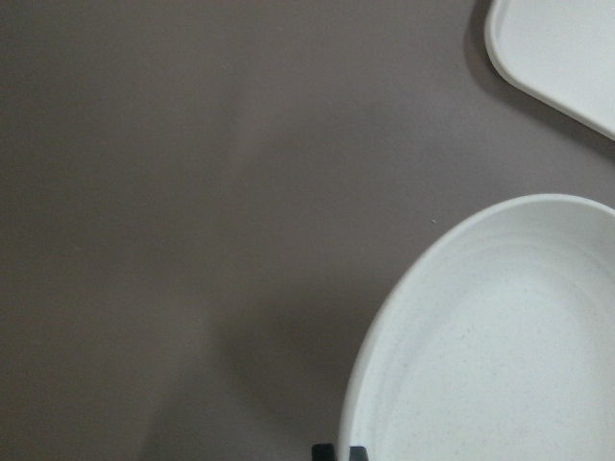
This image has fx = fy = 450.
Q: Which lies at a shorter distance from the camera: the spot at <183, 421> or the spot at <474, 17>?
A: The spot at <183, 421> is closer to the camera.
Q: closer one? the spot at <320, 267> / the spot at <425, 362>
A: It's the spot at <425, 362>.
Q: Work out how far the spot at <100, 133> is from the camera's viewpoint.
A: Around 0.223 metres.
Q: How much distance separates the camera from the spot at <402, 256>?
A: Maybe 0.260 metres.
Q: Give me the depth of the spot at <262, 195>.
A: The depth is 0.241 metres.
Q: Taking depth into account, what's the distance between the spot at <183, 421> and the spot at <320, 267>?
A: Just about 0.106 metres.
